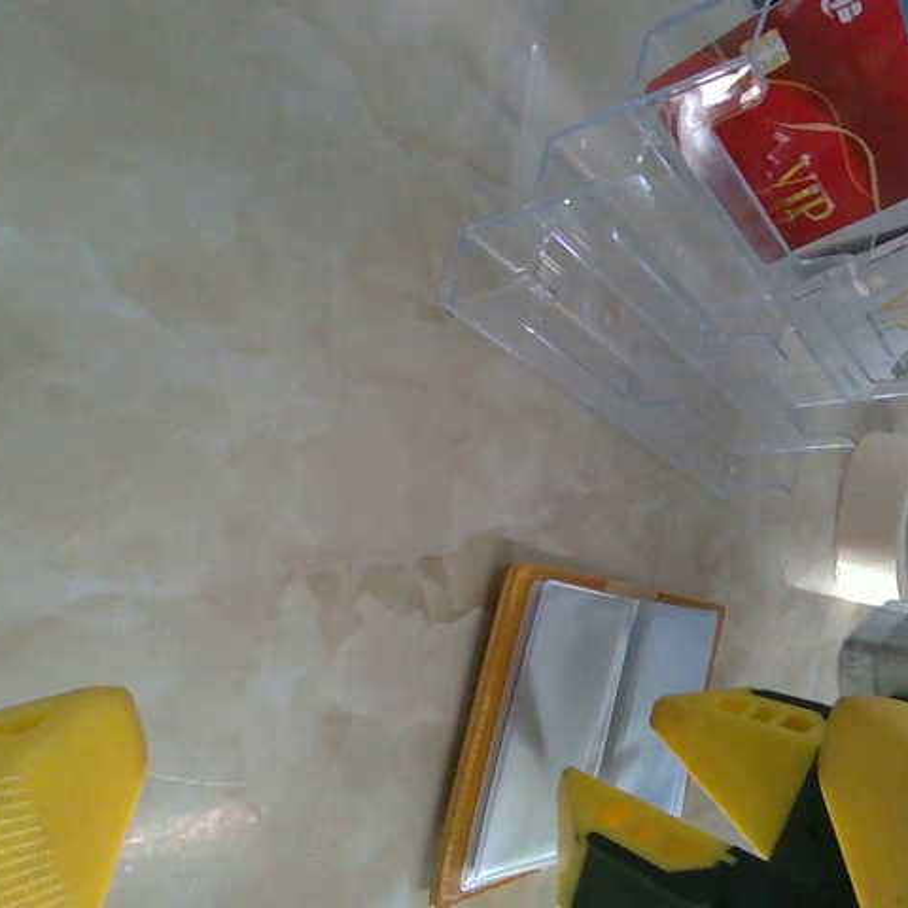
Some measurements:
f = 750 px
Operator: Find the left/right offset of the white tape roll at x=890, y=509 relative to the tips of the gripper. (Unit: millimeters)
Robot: That's 250 mm to the right.
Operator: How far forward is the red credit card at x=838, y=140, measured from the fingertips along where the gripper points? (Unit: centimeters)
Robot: The red credit card at x=838, y=140: 14.3 cm.
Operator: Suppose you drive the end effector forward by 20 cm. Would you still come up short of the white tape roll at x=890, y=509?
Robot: Yes.
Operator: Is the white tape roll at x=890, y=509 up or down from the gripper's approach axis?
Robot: In the gripper frame, the vertical direction toward the white tape roll at x=890, y=509 is down.
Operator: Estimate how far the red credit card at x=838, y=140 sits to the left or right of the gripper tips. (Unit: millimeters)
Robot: For the red credit card at x=838, y=140: 94 mm to the right.
